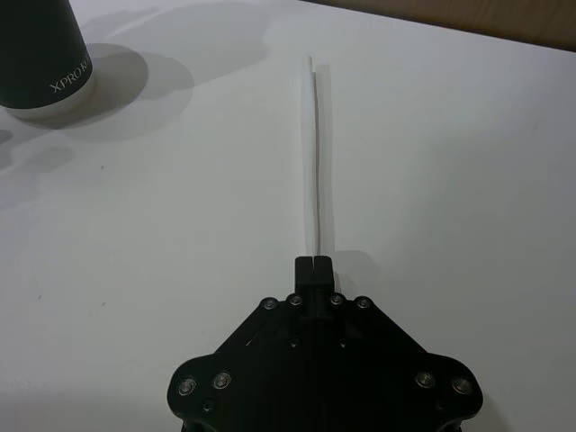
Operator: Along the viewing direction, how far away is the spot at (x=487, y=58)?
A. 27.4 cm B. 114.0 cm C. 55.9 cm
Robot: A
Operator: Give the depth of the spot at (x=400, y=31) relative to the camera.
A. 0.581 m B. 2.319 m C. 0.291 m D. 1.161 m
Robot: C
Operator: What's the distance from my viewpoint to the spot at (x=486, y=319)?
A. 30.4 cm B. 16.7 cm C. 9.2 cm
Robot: B
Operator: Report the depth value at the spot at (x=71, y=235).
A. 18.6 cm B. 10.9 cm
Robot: A
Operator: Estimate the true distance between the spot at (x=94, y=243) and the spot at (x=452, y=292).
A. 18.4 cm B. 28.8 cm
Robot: A
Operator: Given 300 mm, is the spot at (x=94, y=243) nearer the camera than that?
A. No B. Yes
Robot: B
